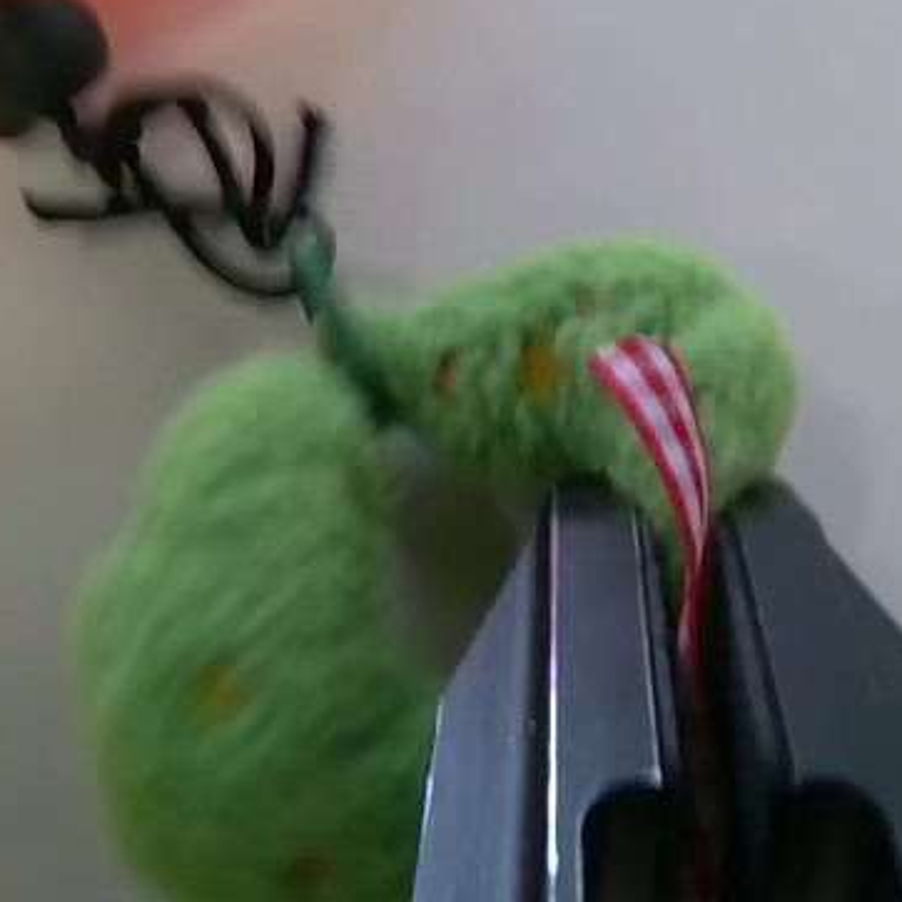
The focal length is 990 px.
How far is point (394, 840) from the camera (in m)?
0.077
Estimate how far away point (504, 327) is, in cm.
9.3
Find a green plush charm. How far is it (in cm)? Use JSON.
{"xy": [257, 698], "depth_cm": 7.7}
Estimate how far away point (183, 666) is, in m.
0.077
